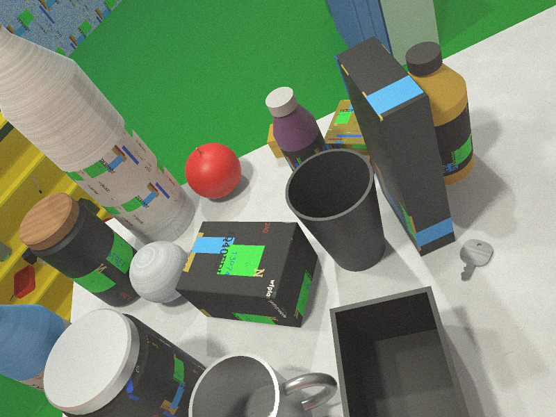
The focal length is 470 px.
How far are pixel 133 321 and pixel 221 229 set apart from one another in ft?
0.45

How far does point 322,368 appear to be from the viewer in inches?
17.06

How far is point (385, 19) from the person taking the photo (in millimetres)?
1904

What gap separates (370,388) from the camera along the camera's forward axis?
0.40 meters

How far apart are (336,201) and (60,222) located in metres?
0.28

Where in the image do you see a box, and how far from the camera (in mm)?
[249,272], 445 mm

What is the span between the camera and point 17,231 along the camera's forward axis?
1.60 metres

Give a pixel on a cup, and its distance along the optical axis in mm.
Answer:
(333,194), 475 mm

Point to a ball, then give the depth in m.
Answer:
[158,271], 0.499 m

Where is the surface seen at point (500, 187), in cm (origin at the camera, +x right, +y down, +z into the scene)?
(22.3, -2.1, 47.4)

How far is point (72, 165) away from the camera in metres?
0.49

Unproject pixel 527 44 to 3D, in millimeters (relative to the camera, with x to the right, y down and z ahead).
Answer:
(305, -200, 575)

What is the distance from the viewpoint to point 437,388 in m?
0.38

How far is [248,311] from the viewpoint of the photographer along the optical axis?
464mm

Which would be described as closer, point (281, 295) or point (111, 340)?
point (111, 340)

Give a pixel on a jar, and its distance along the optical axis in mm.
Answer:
(80, 247), 489 mm

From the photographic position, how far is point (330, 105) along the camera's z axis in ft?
6.93

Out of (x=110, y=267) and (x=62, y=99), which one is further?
(x=110, y=267)

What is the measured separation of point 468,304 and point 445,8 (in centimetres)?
215.3

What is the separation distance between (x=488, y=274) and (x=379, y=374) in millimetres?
134

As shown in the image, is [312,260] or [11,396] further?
[11,396]
